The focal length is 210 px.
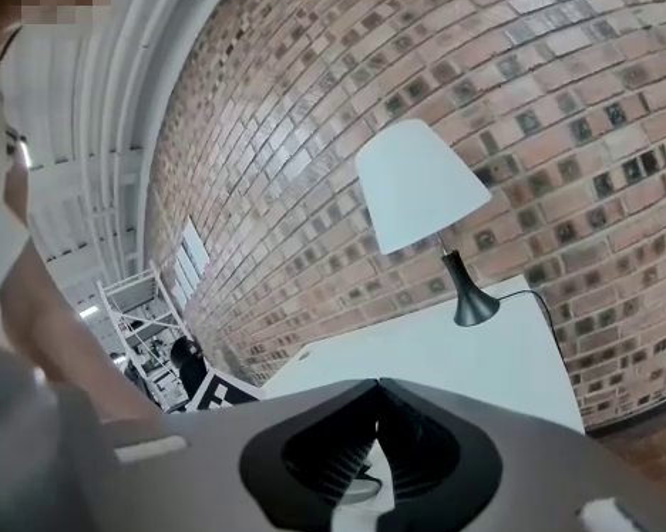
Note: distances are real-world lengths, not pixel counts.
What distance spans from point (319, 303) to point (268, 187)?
0.434 metres

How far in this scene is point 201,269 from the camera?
1.280 meters

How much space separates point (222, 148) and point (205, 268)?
71.0cm

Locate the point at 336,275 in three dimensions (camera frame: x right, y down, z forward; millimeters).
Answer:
(10, 28, 662)

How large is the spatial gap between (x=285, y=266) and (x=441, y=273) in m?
0.539

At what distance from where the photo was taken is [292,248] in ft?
2.413

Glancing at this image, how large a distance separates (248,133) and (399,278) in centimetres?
70.8

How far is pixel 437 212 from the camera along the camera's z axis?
250 millimetres

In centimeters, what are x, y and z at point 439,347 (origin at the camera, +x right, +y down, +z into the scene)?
(18.4, 14.7, 33.3)

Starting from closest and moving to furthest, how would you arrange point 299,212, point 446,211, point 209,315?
point 446,211 < point 299,212 < point 209,315

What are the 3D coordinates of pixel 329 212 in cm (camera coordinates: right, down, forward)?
(-1.2, -15.0, 60.1)

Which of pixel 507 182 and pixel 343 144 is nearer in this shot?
pixel 507 182

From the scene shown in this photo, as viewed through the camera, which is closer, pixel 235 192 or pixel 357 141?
pixel 357 141

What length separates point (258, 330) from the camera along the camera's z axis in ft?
3.608

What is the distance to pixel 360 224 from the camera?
0.554 m

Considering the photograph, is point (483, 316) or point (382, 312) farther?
point (382, 312)

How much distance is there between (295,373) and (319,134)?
69.9cm

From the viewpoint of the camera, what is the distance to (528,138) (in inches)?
10.71

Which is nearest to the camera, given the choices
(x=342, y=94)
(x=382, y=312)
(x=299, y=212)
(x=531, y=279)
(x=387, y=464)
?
(x=387, y=464)

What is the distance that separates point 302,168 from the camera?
60.7cm

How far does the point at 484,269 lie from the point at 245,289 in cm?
98.4

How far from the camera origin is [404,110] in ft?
1.305

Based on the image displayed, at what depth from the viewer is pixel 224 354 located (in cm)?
165.5
